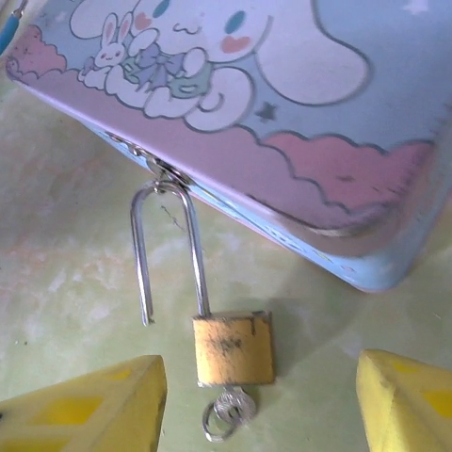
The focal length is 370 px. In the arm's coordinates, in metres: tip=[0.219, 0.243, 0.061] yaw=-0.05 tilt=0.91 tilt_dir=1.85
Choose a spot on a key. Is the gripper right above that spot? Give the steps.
Key: at (228, 411)
Where the gripper would land: (315, 373)
Offset right in the image ≈ -0.035 m
Offset up in the image ≈ -0.012 m
Image right, in the arm's axes = (cos(yaw), sin(yaw)) = (cos(-0.05), sin(-0.05)) = (0.999, -0.050)
Image up, in the arm's axes = (-sin(yaw), cos(yaw)) = (0.050, 0.999)
Move = offset right · image right + offset up · image up = -0.035 · (0.999, -0.050) + (-0.012) · (0.050, 0.999) = (-0.036, -0.010) m
Goal = tip + move = (0.219, 0.243) + (-0.036, -0.010) = (0.183, 0.233) m
Distance to move = √((-0.036)² + (-0.010)²) = 0.037 m
Lined up (within 0.02 m)? 0.037 ≥ 0.02, so no
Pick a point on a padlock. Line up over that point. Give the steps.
Padlock: at (234, 349)
Where the gripper would land: (315, 373)
Offset right in the image ≈ -0.024 m
Offset up in the image ≈ 0.009 m
Image right, in the arm's axes = (cos(yaw), sin(yaw)) = (cos(-0.05), sin(-0.05)) = (0.999, -0.050)
Image up, in the arm's axes = (-sin(yaw), cos(yaw)) = (0.050, 0.999)
Move = offset right · image right + offset up · image up = -0.024 · (0.999, -0.050) + 0.009 · (0.050, 0.999) = (-0.024, 0.010) m
Goal = tip + move = (0.219, 0.243) + (-0.024, 0.010) = (0.195, 0.253) m
Distance to move = √((-0.024)² + 0.010²) = 0.026 m
Lined up already (within 0.02 m)? 0.026 ≥ 0.02, so no
